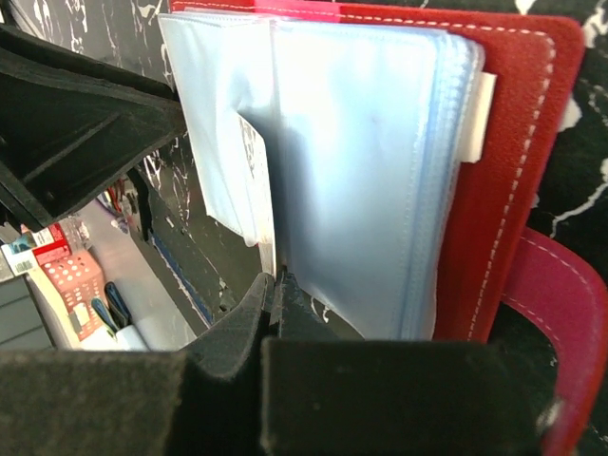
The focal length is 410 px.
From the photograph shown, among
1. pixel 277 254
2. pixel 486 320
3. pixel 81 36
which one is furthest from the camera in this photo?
pixel 81 36

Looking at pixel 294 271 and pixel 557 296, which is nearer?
pixel 557 296

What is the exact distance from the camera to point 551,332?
0.09 m

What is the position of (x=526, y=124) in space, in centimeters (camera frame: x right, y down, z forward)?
(4.4, -2.1, 8.2)

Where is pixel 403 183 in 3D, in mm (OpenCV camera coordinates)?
(25, -11, 103)

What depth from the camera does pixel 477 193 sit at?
0.311 ft

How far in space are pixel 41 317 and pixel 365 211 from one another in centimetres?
262.2

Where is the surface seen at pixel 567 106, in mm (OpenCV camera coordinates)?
(50, -23, 79)

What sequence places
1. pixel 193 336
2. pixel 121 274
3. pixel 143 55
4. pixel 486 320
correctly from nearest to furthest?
1. pixel 486 320
2. pixel 143 55
3. pixel 193 336
4. pixel 121 274

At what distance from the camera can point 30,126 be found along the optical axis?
0.16 meters

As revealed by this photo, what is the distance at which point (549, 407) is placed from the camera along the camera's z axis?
3.90 inches

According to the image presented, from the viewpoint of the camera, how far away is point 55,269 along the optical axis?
0.70 metres

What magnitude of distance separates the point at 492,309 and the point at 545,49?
0.06 meters

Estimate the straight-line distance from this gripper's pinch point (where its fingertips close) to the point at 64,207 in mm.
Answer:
101

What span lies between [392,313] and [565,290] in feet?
0.15

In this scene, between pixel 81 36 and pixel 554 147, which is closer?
pixel 554 147

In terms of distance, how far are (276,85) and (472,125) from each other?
0.212 feet

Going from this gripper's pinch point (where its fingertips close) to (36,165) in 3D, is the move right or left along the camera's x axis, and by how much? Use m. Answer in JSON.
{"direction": "left", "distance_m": 0.098}

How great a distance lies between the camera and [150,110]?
18.5cm

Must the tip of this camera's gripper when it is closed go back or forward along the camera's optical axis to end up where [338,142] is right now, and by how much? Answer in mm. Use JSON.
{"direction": "back", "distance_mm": 33}

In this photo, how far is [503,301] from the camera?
0.10 m

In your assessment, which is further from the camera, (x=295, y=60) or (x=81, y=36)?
(x=81, y=36)

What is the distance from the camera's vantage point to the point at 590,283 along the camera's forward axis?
0.08 m

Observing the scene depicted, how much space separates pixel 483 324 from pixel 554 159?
45 millimetres

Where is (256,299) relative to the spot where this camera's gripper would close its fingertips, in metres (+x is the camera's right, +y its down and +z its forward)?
(-0.002, 0.000, -0.038)

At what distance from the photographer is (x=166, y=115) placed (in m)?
0.19
